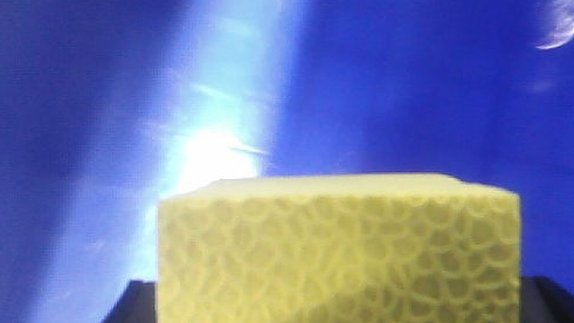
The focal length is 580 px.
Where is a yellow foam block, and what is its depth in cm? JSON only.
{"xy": [337, 311], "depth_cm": 8.5}
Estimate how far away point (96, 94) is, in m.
0.269
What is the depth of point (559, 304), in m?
0.094
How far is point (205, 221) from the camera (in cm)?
8.7
